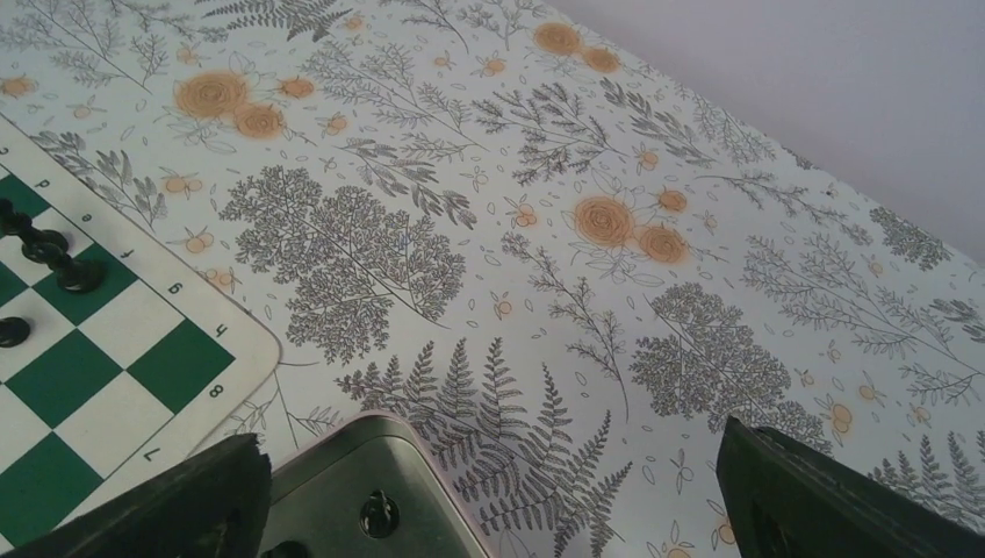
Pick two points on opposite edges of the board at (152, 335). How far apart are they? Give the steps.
Physical size ≈ 11.8 cm
Edge pixels: (30, 335), (272, 335)
Size in pixels = 272 - 30 = 242 px
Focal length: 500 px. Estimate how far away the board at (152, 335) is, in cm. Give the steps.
Depth = focal length · physical size / size in pixels = 500 · 11.8 / 242 = 24.4 cm
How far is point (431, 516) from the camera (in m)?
0.231
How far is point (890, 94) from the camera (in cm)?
31.7
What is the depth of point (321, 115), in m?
0.341
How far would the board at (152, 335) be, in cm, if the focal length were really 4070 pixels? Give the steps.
Depth = focal length · physical size / size in pixels = 4070 · 11.8 / 242 = 198.5 cm
